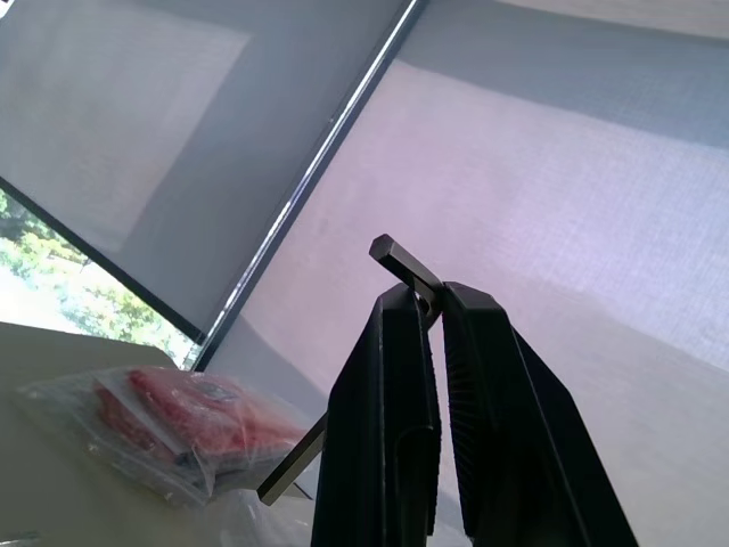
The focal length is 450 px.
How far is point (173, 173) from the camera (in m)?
0.956

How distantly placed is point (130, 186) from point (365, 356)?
1.053m

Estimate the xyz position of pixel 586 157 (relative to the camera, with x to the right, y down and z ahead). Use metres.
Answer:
(0.357, -0.179, 0.708)

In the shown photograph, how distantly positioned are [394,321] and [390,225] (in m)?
0.771

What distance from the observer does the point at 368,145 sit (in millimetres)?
883

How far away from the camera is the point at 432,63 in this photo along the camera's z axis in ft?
2.809

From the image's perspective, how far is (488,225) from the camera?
0.758 metres

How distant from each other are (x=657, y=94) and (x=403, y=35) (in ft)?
1.527

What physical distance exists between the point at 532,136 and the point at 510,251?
0.664 ft

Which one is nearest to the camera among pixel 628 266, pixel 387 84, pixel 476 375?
pixel 476 375

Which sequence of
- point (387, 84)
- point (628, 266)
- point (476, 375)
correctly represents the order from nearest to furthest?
point (476, 375) → point (628, 266) → point (387, 84)

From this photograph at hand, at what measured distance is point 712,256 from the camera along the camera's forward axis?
0.608m

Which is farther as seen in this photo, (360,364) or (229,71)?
(229,71)

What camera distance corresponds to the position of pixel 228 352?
3.199ft

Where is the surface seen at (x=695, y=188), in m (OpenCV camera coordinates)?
(0.477, -0.117, 0.634)

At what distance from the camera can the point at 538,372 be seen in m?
0.070

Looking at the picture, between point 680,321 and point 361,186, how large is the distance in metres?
0.563

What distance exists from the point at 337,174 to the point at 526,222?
37.9 cm

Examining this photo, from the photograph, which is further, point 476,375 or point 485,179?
point 485,179

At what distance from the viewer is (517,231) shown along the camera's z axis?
2.394ft

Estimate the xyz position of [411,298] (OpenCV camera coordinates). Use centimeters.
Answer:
(1.0, 0.5, 8.7)

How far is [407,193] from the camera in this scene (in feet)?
2.739
